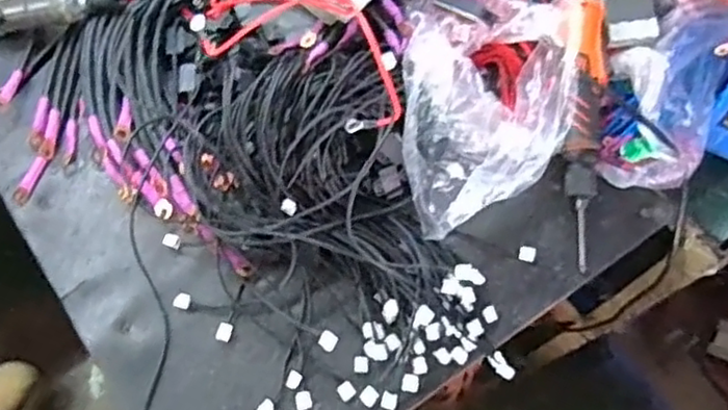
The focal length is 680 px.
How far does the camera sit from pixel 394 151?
2.468 ft

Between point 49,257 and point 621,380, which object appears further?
point 621,380

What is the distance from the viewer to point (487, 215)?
777mm

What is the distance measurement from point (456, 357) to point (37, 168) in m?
0.521

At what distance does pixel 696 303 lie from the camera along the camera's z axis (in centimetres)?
142.3

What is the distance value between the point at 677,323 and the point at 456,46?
951 millimetres

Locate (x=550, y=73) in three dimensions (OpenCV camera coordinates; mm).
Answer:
(206, -147, 786)

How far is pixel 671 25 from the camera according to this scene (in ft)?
2.645

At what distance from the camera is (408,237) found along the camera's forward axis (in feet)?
2.443

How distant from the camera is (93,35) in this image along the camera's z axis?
80.5 centimetres

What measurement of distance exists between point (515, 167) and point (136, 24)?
47.3cm

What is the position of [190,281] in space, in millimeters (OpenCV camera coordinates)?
(-190, 84, 725)

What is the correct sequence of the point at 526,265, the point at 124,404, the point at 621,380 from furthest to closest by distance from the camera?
the point at 621,380 > the point at 526,265 > the point at 124,404

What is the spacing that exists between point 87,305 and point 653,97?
2.116 ft

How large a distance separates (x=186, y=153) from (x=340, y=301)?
9.17 inches

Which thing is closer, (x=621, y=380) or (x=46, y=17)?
(x=46, y=17)

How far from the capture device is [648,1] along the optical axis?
80.9cm

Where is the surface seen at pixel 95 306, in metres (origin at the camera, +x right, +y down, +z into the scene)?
(-0.295, 0.111, 0.716)

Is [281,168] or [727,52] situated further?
[727,52]

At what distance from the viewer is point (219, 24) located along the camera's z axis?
32.69 inches

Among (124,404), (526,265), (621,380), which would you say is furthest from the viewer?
(621,380)

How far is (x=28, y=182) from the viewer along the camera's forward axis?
2.498 ft

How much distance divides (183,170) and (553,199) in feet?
1.355
